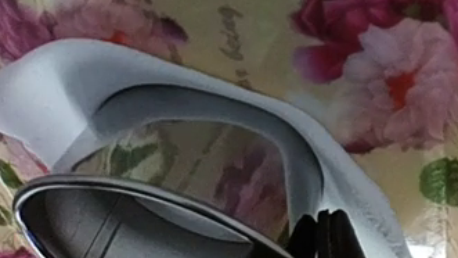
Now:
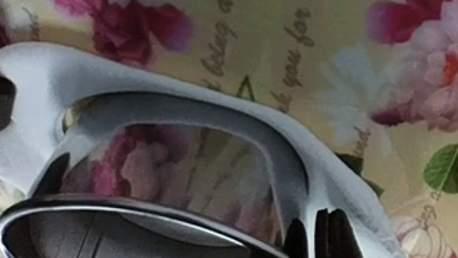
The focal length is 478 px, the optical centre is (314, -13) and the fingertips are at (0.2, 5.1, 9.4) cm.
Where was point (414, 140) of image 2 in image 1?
[394, 163]
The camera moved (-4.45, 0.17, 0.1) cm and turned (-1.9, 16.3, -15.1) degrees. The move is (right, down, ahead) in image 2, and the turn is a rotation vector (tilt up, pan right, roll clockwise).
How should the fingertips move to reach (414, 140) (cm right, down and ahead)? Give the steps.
Match in image 1: (394, 163)
Lens distortion: noticeable, but triangulation still works here
Corrected for the turn = (394, 163) rotated by (1.9, -16.3, 15.1) degrees = (212, 143)
Disparity in x = 212 − 414 = -202 px
Pixels from centre = 212 − 314 = -102 px
Depth = (focal length × move right − pixels from centre × move ahead) / disparity = (478 × (-4.45) − (-102) × 0.1) / (-202) = (-2127.1 − (-10.2)) / (-202) = -2116.9 / (-202) = 10.5 cm
Right of the camera ≈ 2.3 cm
Down from the camera ≈ 3.5 cm
From the fingertips = (right, down, depth) − fingertips = (2.3, 3.5, 10.5) − (0.2, 5.1, 9.4) = (2.1, -1.6, 1.1) cm
If I closed now, would that point be between the fingertips? no
